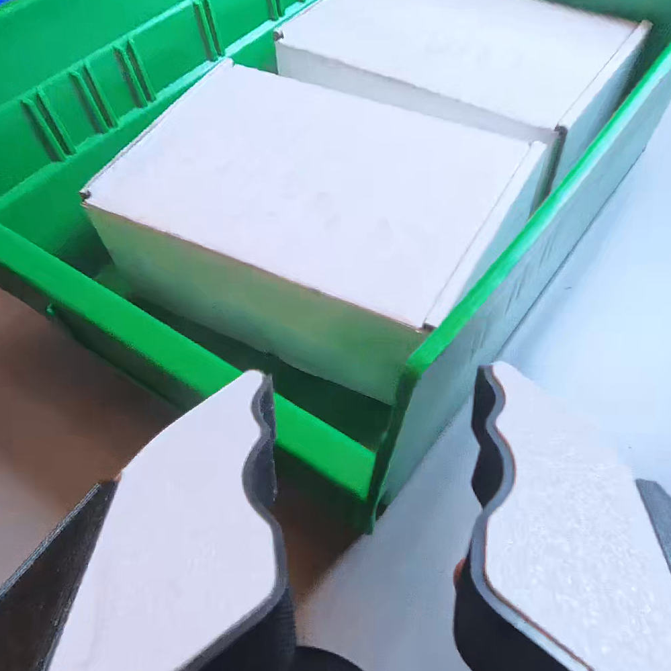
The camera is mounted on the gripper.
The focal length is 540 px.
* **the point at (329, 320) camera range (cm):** 19.5
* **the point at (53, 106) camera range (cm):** 23.9
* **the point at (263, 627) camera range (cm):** 6.6
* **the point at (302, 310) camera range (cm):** 19.9
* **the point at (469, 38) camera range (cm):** 28.1
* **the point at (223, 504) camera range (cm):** 8.6
